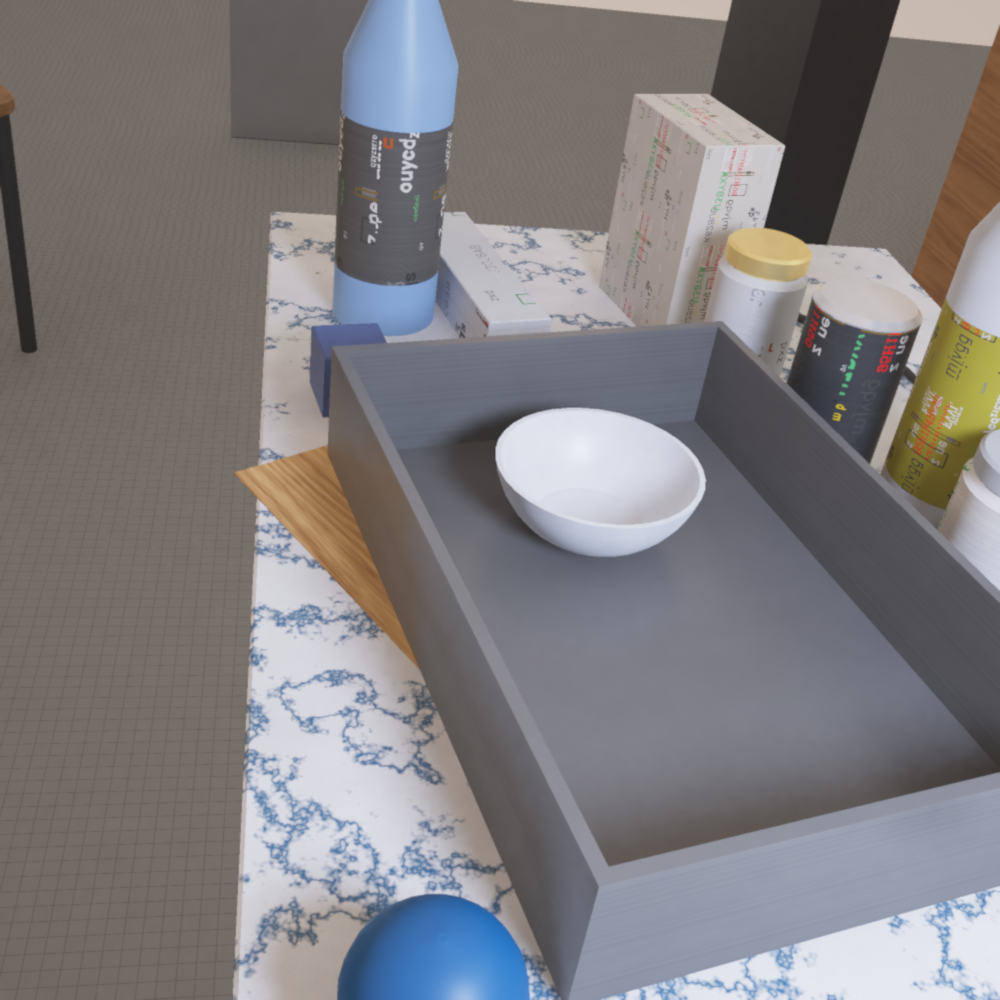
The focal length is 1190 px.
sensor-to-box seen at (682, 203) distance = 84 cm
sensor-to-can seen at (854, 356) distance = 70 cm
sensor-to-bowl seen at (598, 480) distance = 72 cm
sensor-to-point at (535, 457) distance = 71 cm
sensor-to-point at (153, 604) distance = 166 cm
